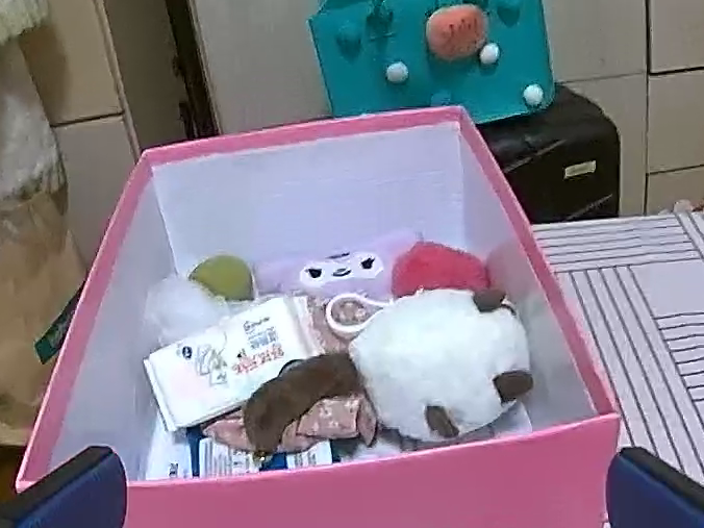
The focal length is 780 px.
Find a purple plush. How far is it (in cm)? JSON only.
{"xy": [335, 268], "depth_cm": 46.2}
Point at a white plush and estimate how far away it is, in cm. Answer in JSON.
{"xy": [440, 367], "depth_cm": 34.3}
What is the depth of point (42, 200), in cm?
117.8
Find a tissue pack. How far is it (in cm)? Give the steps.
Location: (226, 361)
Edge pixels: (156, 401), (313, 319)
Span in pixels = √((313 - 156)² + (401 - 319)²) = 177 px
True span ≈ 9.1 cm
Depth = focal length · true span / span in pixels = 780 · 9.1 / 177 = 40.1 cm
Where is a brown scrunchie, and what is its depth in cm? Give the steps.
Location: (304, 403)
Edge pixels: (245, 432), (353, 362)
Span in pixels = √((353 - 245)² + (432 - 362)²) = 129 px
True span ≈ 6.0 cm
Depth = focal length · true span / span in pixels = 780 · 6.0 / 129 = 36.3 cm
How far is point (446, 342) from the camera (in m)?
0.345
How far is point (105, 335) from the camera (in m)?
0.352
